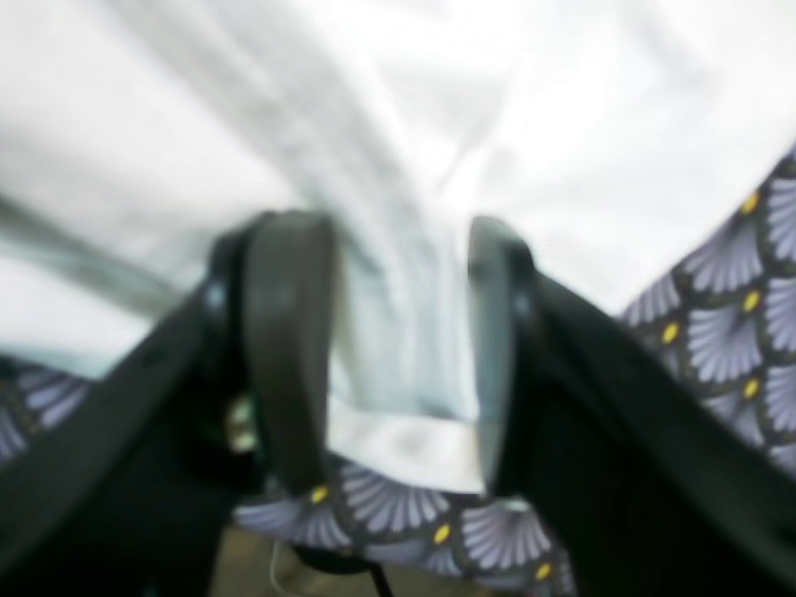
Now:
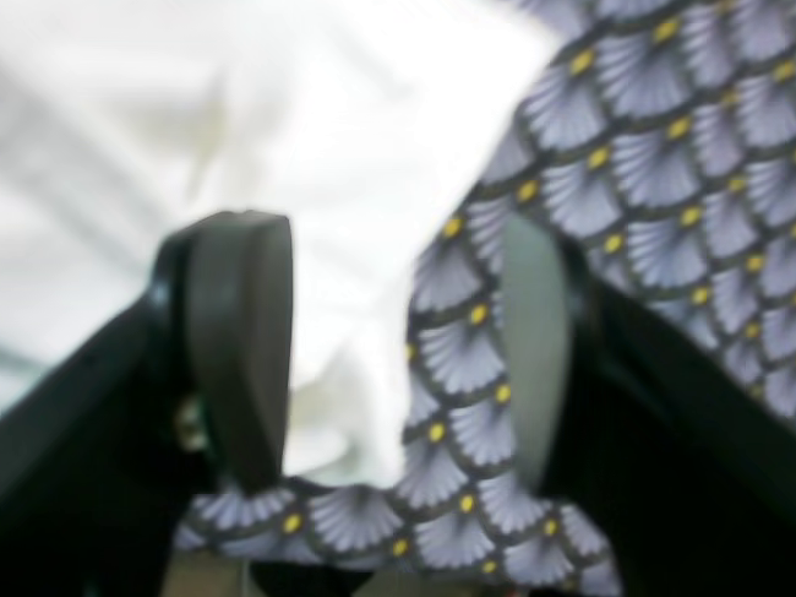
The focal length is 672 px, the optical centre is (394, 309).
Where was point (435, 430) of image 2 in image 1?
hidden
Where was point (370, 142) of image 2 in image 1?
[652, 135]
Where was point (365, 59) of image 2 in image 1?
[669, 35]
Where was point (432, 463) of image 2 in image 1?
hidden
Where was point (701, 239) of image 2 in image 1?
out of view
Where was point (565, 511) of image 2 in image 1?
hidden
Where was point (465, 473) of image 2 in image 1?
hidden
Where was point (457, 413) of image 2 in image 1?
hidden
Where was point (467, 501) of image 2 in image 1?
hidden
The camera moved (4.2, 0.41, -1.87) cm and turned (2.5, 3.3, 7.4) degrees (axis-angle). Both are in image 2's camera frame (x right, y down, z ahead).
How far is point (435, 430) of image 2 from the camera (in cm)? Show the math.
In image 1: hidden, so can't triangulate
Estimated depth ~ 21.5 cm
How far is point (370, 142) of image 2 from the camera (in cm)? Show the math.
In image 1: (652, 135)
Lens distortion: small
Without the rotation = (652, 135) rotated by (-2.5, -3.3, -7.4) degrees = (584, 141)
Disparity in x = 584 - 370 = 214 px
Pixels from centre = 584 - 394 = 190 px
Depth = (focal length * move right - pixels from centre * move ahead) / disparity = (672 * 4.2 - 190 * (-1.87)) / 214 = (2822.4 - (-355.3)) / 214 = 3177.7 / 214 = 14.8 cm
